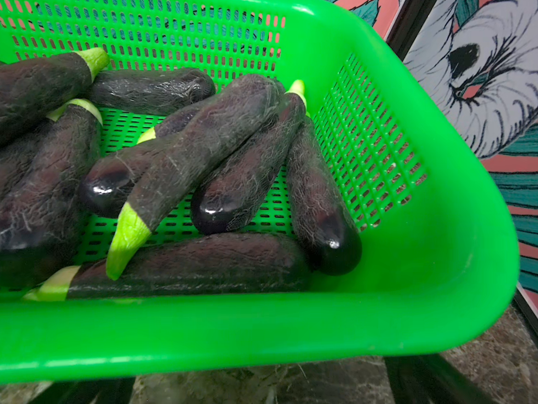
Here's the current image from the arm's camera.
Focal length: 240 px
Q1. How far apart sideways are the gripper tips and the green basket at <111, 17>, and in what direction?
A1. Maybe 13.4cm to the left.

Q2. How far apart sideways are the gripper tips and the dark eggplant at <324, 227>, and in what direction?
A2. Maybe 3.7cm to the right.

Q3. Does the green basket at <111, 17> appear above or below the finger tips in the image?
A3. The green basket at <111, 17> appears above the finger tips in the image.

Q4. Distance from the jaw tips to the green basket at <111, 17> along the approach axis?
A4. Looks like 19.2cm.

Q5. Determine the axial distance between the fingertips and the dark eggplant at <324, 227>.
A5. 5.7cm.

